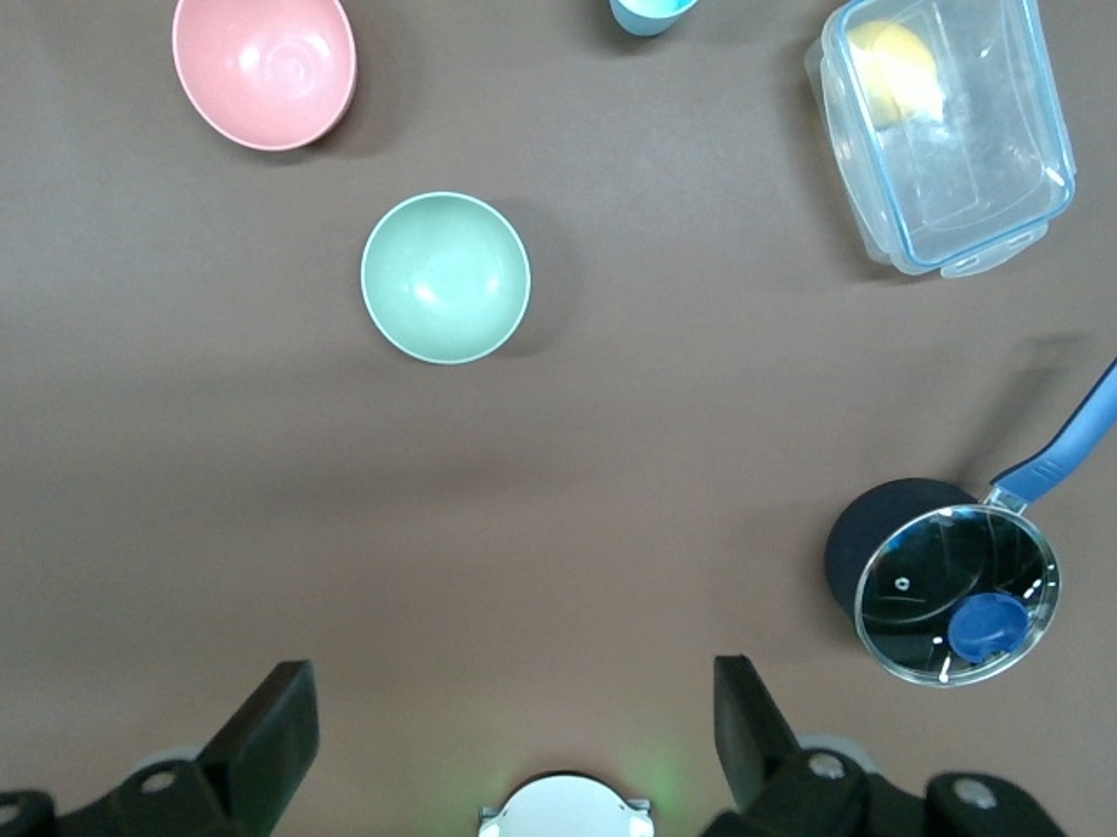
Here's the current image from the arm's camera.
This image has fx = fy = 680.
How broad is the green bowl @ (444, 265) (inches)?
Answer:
Just about 5 in.
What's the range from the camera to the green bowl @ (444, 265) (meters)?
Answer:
I'd say 0.58 m.
